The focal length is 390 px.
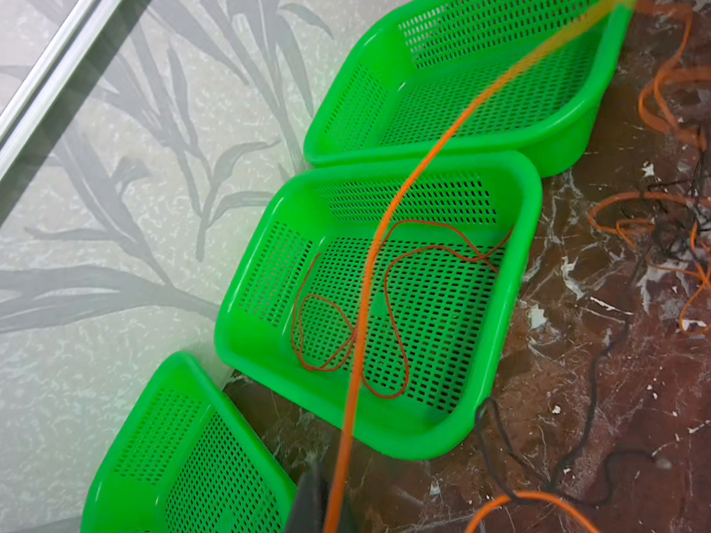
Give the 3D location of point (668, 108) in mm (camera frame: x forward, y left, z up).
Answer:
(394, -288, 137)

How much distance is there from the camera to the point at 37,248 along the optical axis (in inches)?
17.61

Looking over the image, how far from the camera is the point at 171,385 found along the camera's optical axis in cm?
56.1

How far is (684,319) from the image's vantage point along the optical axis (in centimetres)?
31.6

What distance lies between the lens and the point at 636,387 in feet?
1.029

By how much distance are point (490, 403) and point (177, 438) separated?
467 millimetres

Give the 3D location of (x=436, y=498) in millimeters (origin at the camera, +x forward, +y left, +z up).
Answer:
(359, -70, -194)

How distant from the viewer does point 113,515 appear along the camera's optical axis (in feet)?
1.719

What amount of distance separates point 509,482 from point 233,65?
1.844 feet

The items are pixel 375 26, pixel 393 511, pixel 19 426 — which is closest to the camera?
pixel 393 511

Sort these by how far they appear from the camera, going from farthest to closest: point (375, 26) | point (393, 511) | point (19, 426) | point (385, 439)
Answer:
point (375, 26), point (19, 426), point (393, 511), point (385, 439)

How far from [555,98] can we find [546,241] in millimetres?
167

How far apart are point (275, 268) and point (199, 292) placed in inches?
5.11

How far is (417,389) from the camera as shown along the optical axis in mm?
410

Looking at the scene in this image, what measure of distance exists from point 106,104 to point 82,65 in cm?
4.4

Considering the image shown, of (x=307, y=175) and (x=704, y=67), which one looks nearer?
(x=704, y=67)

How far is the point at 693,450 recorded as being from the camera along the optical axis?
0.922ft

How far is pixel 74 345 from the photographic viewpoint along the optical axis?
49.7cm

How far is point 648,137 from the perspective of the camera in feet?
1.288

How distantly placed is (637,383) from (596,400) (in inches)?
1.19

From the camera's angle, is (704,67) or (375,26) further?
(375,26)

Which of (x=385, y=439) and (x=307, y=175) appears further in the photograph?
(x=307, y=175)

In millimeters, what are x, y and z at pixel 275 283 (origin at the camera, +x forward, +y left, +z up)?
(568, 119, -23)
